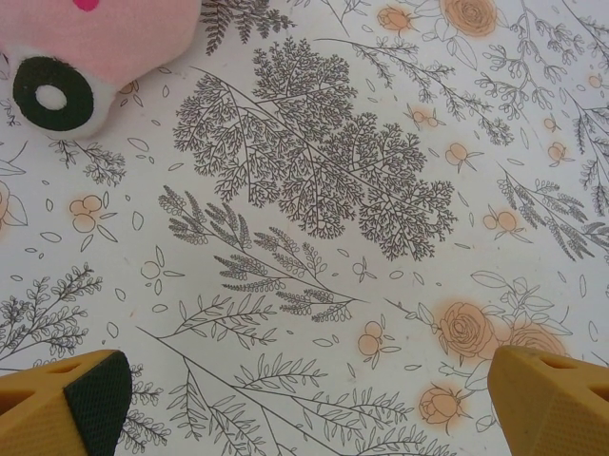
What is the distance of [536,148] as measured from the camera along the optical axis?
0.226 metres

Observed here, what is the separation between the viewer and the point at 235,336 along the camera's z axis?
0.557 ft

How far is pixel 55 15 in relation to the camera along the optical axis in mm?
131

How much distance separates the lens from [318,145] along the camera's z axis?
20.0cm

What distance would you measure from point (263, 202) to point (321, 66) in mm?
89

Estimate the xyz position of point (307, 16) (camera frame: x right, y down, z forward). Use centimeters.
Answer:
(0.4, -12.5, 21.9)

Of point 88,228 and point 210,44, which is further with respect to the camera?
point 210,44

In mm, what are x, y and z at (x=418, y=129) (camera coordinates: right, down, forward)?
(67, -57, 214)

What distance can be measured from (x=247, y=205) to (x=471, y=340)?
0.434 ft

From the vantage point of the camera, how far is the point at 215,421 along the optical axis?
16.0 centimetres

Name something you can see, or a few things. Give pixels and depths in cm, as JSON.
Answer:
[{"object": "plush toy", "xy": [90, 47], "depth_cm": 14.3}]

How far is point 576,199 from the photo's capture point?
0.731ft

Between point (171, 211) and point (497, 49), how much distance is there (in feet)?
0.741

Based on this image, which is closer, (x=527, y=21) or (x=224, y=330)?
(x=224, y=330)

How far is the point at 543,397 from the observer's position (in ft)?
0.240

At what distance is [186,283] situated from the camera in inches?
6.75

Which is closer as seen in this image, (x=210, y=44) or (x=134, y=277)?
(x=134, y=277)

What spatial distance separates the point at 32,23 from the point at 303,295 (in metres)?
0.151
